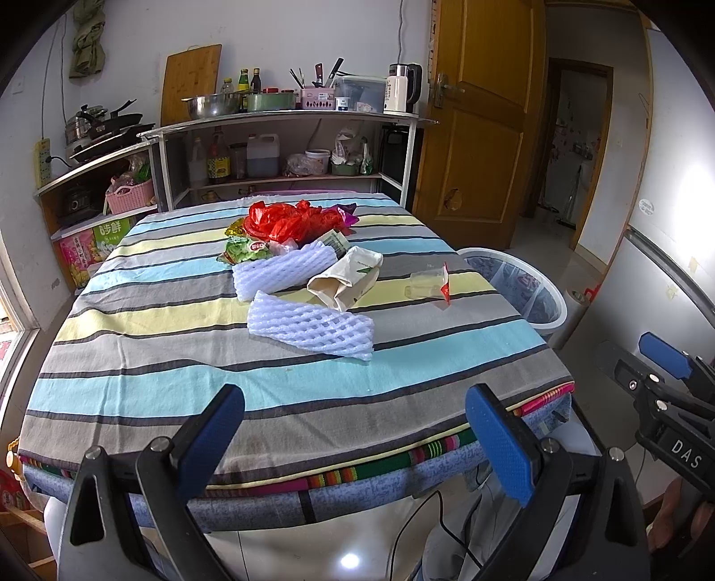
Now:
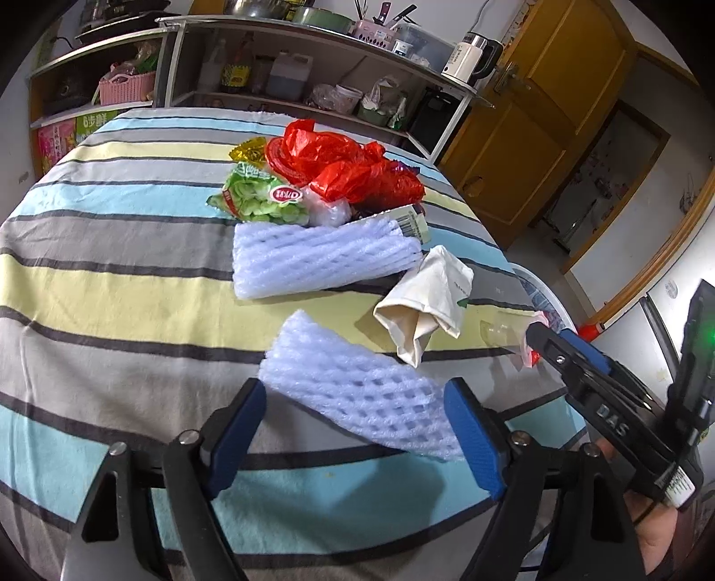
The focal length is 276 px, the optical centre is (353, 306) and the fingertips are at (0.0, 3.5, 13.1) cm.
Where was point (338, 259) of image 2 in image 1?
[285, 268]
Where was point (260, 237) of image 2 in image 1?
[245, 269]
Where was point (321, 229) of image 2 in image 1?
[276, 257]
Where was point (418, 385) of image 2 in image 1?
[321, 311]
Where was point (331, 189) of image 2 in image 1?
[278, 236]
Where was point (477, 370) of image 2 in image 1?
[398, 313]
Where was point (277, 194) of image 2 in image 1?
[252, 247]
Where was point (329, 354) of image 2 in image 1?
[272, 305]
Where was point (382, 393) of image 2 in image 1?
[303, 319]
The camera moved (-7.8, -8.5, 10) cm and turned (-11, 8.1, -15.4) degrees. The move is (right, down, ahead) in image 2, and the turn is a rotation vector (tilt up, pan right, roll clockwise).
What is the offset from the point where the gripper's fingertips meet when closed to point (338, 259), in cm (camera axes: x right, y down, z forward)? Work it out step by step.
Match in image 1: (285, 268)
Lens distortion: small
With the camera's turn undone = (285, 268) rotated by (11, -8.1, 15.4) degrees = (259, 185)
Disparity in x = 259 - 338 = -79 px
Pixels from centre = 259 - 353 = -94 px
Depth = (focal length · move right - pixels from centre · move ahead) / disparity = (276 · (-7.8) - (-94) · 10) / (-79) = (-2152.8 - (-940)) / (-79) = -1212.8 / (-79) = 15.4 cm
Right of the camera = (x - centre x) · depth / focal length = (338 - 353) · 15.4 / 276 = -0.8 cm
Down from the camera = (y - centre y) · depth / focal length = (259 - 306) · 15.4 / 276 = -2.6 cm
Offset = (right, down, depth) - fingertips = (-0.8, -2.6, 15.4) - (0.0, 3.5, 13.1) = (-0.8, -6.1, 2.3) cm
Between the fingers? no
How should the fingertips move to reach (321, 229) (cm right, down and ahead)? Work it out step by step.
Match in image 1: (276, 257)
Lens distortion: small
With the camera's turn undone = (276, 257) rotated by (11, -8.1, 15.4) degrees = (251, 169)
Disparity in x = 251 - 321 = -70 px
Pixels from centre = 251 - 353 = -102 px
Depth = (focal length · move right - pixels from centre · move ahead) / disparity = (276 · (-7.8) - (-102) · 10) / (-70) = (-2152.8 - (-1020)) / (-70) = -1132.8 / (-70) = 16.2 cm
Right of the camera ≈ -1.9 cm
Down from the camera ≈ -4.7 cm
Offset = (right, down, depth) - fingertips = (-1.9, -4.7, 16.2) - (0.0, 3.5, 13.1) = (-1.9, -8.2, 3.1) cm
Between the fingers? no
